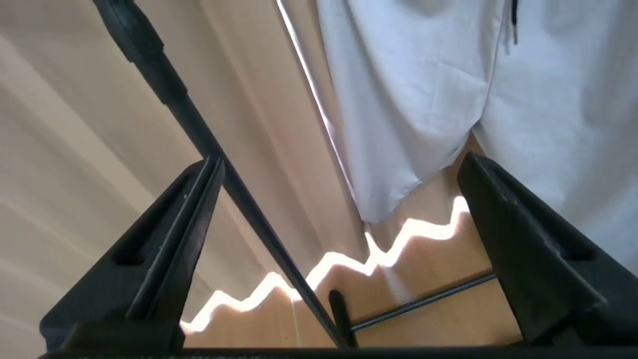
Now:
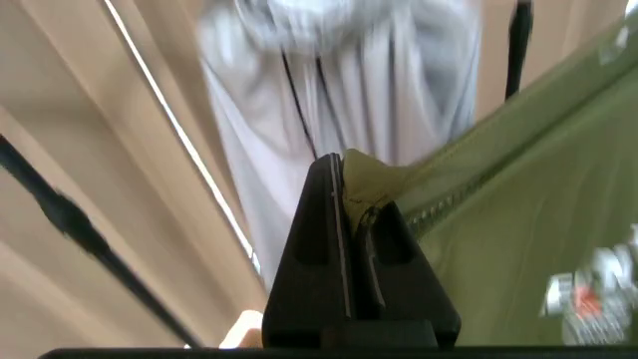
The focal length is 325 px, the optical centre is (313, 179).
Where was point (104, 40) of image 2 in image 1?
out of view
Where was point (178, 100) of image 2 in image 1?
out of view
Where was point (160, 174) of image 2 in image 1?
[251, 55]
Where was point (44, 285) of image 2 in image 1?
[127, 191]
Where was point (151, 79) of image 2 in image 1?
out of view
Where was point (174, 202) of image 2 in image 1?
[266, 100]
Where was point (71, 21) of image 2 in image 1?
out of view
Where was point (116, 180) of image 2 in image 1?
[198, 62]
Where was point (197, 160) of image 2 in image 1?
[297, 36]
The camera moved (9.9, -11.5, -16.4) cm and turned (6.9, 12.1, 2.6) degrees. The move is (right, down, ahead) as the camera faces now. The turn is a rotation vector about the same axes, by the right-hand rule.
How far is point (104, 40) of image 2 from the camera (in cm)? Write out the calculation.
Same point in image 1: out of view, so can't triangulate
Estimated depth ≈ 49.3 cm
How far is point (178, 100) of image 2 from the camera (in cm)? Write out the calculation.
Same point in image 1: out of view, so can't triangulate
Estimated depth ≈ 58.5 cm
